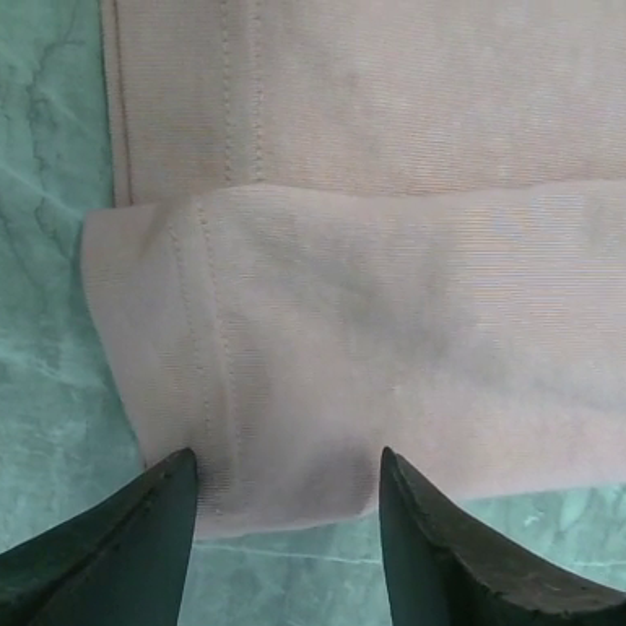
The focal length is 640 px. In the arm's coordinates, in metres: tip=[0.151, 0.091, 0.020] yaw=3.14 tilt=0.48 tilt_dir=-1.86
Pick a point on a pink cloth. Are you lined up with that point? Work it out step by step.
Pink cloth: pixel (495, 239)
Spot straight below the gripper: (281, 451)
Gap right in the picture ≈ 0.050 m
Gap up in the picture ≈ 0.049 m
Picture right, in the arm's axes = (cos(yaw), sin(yaw)) = (cos(3.14), sin(3.14)) = (-1.000, 0.002)
Picture up, in the arm's axes = (-sin(yaw), cos(yaw)) = (-0.002, -1.000)
Move = gap right × picture right + gap up × picture up = 0.050 × (-1.000, 0.002) + 0.049 × (-0.002, -1.000) = (-0.050, -0.049) m
New position = tip + move = (0.151, 0.091) + (-0.050, -0.049) = (0.101, 0.042) m
Distance to move = √((-0.050)² + (-0.049)²) = 0.070 m
Lined up (within 0.02 m)? 0.070 ≥ 0.02, so no
